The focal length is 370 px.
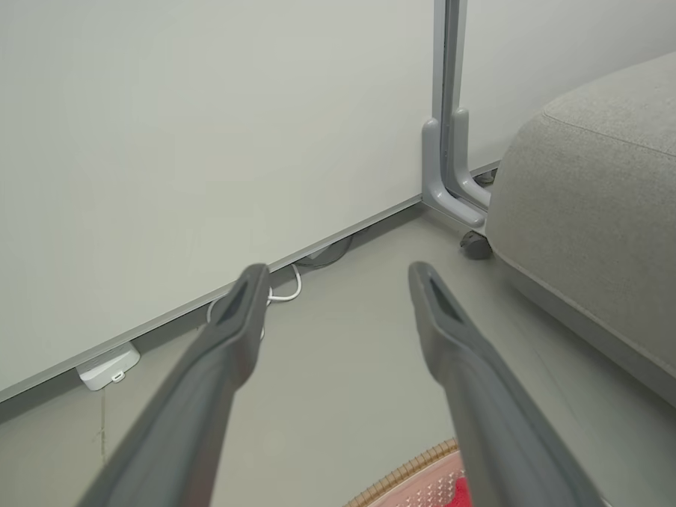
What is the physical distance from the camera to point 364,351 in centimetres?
61.9

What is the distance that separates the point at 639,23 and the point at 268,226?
106.8cm

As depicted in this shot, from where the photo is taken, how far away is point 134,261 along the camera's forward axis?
0.566 metres

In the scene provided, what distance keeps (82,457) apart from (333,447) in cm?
37.9

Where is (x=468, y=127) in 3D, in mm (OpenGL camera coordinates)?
(284, 274, -781)

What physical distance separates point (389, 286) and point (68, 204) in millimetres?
530

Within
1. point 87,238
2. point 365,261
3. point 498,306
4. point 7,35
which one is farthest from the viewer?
point 365,261

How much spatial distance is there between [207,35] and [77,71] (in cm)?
15.7

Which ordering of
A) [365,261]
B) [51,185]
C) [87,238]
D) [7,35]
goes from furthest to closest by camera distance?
[365,261] > [87,238] > [51,185] > [7,35]

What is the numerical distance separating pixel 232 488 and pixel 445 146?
723 mm

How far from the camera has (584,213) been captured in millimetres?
413

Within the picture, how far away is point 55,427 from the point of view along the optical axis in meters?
0.594

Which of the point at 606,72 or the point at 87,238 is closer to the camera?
the point at 87,238

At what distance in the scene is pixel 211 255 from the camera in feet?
2.062

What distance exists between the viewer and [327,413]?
0.548 meters

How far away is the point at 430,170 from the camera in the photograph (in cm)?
78.0

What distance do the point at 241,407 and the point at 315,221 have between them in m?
0.343

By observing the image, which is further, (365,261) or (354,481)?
(365,261)

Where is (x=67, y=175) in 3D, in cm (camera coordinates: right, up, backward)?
(-34.2, 9.9, -46.5)

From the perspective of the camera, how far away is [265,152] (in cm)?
57.9

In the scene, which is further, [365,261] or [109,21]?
[365,261]

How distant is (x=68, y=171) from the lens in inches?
18.21

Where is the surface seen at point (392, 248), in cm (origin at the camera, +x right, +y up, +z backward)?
(12.2, 1.1, -80.2)
